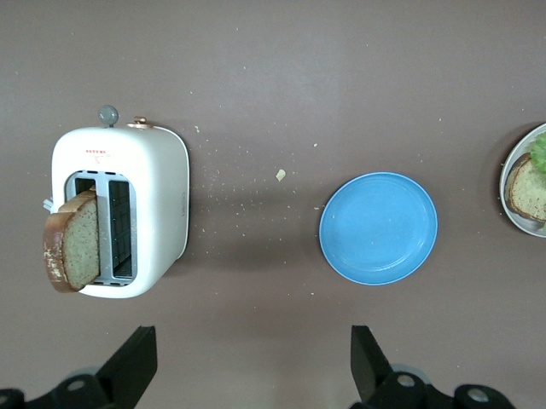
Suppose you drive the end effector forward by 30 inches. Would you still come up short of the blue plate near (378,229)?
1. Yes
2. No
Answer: 2. No
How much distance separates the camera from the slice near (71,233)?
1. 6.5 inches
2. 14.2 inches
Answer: 2. 14.2 inches
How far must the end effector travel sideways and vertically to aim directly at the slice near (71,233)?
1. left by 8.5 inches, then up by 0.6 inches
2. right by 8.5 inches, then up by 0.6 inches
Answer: 1. left by 8.5 inches, then up by 0.6 inches
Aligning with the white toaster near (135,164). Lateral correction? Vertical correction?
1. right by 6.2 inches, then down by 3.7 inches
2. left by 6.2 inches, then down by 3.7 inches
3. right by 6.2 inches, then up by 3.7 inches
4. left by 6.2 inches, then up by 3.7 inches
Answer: 4. left by 6.2 inches, then up by 3.7 inches
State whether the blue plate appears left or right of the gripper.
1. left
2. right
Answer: 2. right
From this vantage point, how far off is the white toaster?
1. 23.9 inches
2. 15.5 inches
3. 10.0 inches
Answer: 2. 15.5 inches
